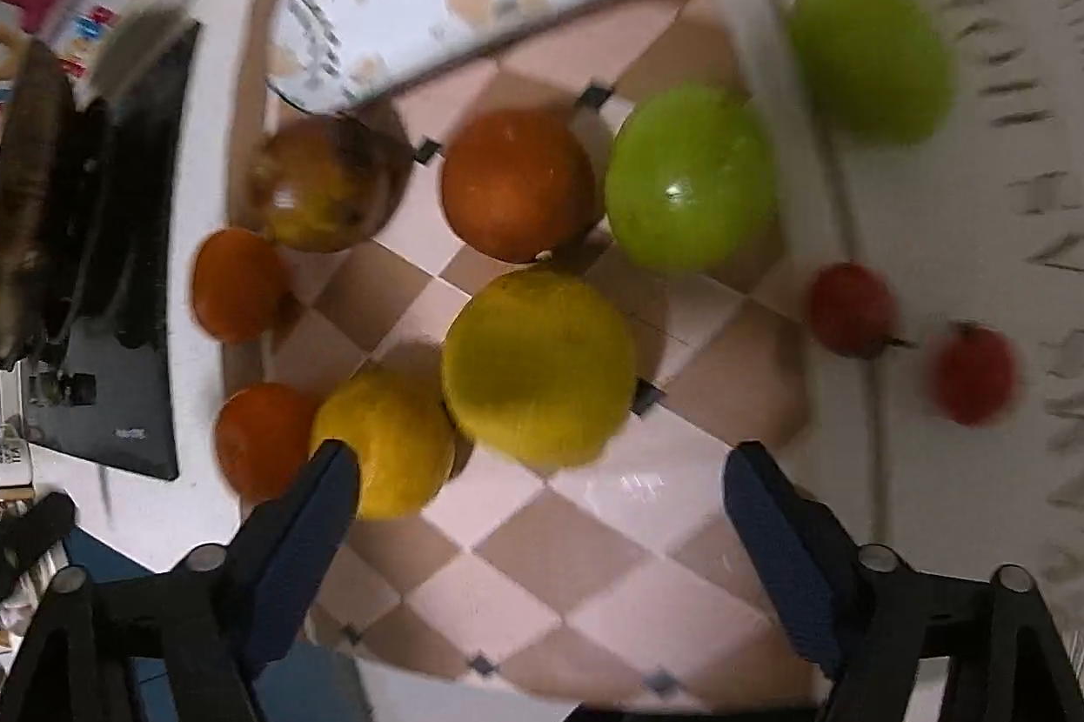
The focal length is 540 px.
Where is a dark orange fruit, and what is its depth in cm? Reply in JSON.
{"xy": [265, 420], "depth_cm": 20.1}
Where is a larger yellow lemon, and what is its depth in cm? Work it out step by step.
Pixel: (541, 354)
Endpoints: (453, 324), (628, 408)
Size in the image = sqrt((628 - 453)^2 + (408 - 324)^2) = 194 px
True size ≈ 5.6 cm
Depth = focal length * true size / size in the image = 540 * 5.6 / 194 = 15.6 cm
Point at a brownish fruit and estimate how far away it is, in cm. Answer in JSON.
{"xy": [517, 177], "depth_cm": 15.2}
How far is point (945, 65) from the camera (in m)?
0.106
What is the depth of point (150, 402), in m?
0.301
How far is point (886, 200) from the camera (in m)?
0.145
